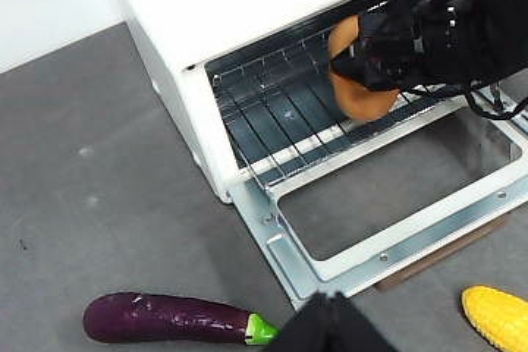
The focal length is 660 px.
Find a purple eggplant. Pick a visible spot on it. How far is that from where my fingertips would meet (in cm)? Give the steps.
Where the fingertips would meet: at (333, 340), depth ≈ 12.3 cm
Purple eggplant: at (126, 317), depth ≈ 55.8 cm
Ahead = object depth - fingertip depth = 55.8 - 12.3 = 43.5 cm
Right of the fingertips ≈ -16.9 cm
Down from the fingertips ≈ 8.5 cm
Total distance = √(ahead² + right² + down²) = √(43.5² + (-16.9)² + 8.5²) = 47.4 cm
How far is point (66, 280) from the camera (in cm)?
63.3
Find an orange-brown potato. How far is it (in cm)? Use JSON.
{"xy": [364, 104], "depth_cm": 60.2}
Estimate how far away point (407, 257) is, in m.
0.544
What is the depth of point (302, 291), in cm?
53.8
